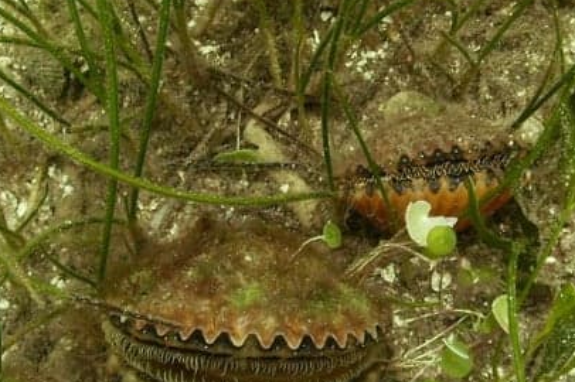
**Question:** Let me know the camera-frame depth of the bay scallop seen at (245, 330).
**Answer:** 11.4 in from the camera.

